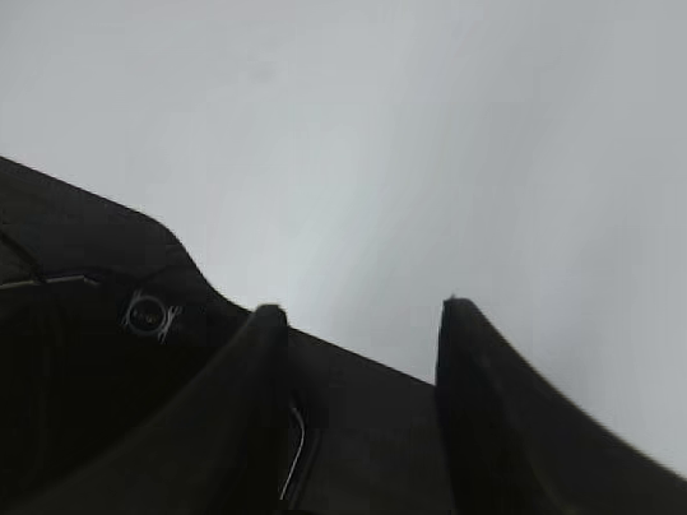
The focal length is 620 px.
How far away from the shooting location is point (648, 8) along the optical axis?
30.6 centimetres

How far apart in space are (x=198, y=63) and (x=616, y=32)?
0.21m

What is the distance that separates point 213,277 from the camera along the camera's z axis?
0.31 metres

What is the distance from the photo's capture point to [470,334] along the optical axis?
0.10 meters

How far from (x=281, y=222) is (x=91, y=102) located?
0.11 m

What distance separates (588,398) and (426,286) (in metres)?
0.09

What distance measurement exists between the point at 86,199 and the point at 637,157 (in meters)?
0.28

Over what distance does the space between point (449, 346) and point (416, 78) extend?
229 millimetres

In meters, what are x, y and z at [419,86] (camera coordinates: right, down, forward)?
(0.039, -0.087, 0.311)

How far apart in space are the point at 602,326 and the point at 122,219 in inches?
9.90

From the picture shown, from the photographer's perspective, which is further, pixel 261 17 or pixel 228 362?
pixel 261 17

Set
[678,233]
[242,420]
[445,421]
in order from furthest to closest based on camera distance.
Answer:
[678,233] > [445,421] > [242,420]

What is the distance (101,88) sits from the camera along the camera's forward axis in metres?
0.32

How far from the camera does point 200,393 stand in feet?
0.29

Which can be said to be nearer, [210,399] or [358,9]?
[210,399]

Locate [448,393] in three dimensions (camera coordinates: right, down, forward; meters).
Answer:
(0.019, 0.024, 0.112)

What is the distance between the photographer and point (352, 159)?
0.31 metres

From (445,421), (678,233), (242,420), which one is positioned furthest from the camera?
(678,233)

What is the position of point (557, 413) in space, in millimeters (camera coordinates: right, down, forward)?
(28, 20, 82)

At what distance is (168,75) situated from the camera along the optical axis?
31.8cm

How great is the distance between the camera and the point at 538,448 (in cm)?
7.4

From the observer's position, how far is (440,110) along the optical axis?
0.31 metres
